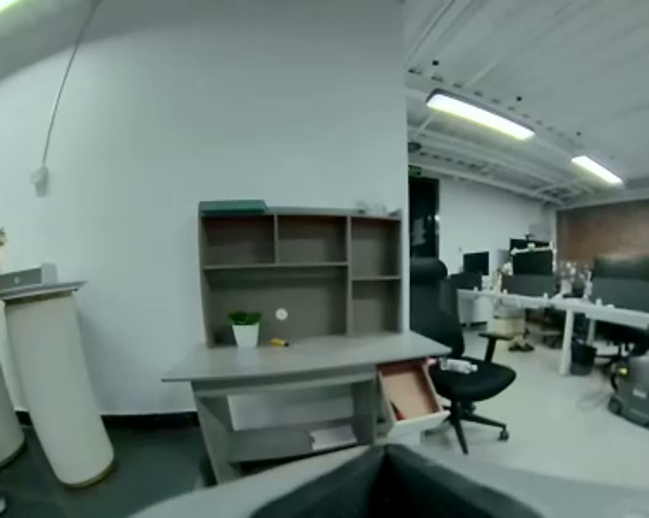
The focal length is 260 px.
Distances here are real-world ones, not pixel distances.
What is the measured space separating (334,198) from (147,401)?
4.547ft

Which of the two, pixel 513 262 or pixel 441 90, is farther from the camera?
pixel 513 262

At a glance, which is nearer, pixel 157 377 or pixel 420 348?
pixel 420 348

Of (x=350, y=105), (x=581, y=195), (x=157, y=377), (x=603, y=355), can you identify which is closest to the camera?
(x=157, y=377)

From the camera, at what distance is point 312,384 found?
0.819m

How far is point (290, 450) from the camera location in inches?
36.58

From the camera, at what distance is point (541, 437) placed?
989mm

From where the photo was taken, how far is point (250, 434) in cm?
102.4

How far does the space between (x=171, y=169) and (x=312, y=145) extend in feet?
2.207

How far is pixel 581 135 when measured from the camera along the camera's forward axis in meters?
2.213

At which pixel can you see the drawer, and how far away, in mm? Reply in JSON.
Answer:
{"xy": [410, 389], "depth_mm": 862}

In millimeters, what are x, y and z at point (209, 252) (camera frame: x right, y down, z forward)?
(-525, -43, 1190)

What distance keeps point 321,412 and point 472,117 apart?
258.3cm

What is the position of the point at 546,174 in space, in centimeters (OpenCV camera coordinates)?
(330.8, -151.0, 317.6)

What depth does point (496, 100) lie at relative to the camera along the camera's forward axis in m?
2.213

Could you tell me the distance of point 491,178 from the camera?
3837 mm

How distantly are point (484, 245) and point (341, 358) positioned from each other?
4.242 metres

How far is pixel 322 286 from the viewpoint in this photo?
1249 mm
